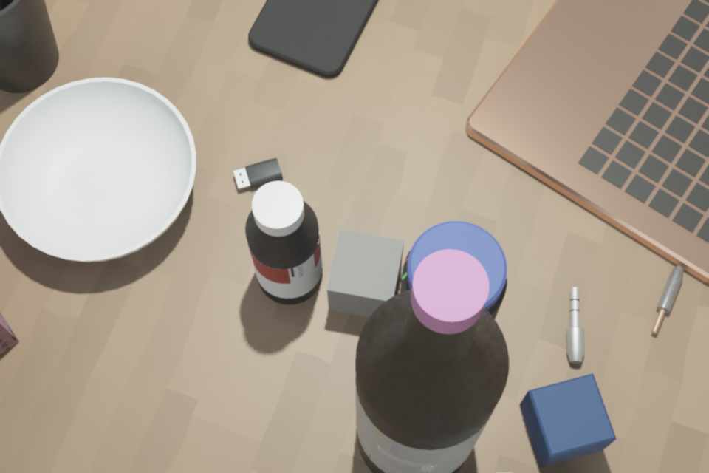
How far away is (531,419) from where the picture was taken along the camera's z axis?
68.0cm

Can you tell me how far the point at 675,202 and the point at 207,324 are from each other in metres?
0.335

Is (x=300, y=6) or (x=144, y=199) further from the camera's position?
(x=300, y=6)

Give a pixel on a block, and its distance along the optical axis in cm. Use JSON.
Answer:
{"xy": [566, 420], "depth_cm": 66.0}

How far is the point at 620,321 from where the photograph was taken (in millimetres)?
727

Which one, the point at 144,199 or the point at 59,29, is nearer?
the point at 144,199

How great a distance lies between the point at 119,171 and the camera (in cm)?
76.5

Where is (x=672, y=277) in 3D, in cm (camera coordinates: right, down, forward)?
(21.7, 2.8, 73.0)

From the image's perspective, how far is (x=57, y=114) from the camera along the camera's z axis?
2.502 feet

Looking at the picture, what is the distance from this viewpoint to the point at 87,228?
2.458 ft

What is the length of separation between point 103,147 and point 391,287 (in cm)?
24.1

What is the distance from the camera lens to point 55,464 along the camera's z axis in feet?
2.276

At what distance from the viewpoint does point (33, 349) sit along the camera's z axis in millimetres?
722

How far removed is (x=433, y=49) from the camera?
80.5cm

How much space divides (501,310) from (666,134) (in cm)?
17.8

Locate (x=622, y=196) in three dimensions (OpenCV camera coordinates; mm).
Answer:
(187, -28, 747)

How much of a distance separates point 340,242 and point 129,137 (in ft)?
0.608

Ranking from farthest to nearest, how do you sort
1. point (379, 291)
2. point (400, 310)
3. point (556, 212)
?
1. point (556, 212)
2. point (379, 291)
3. point (400, 310)
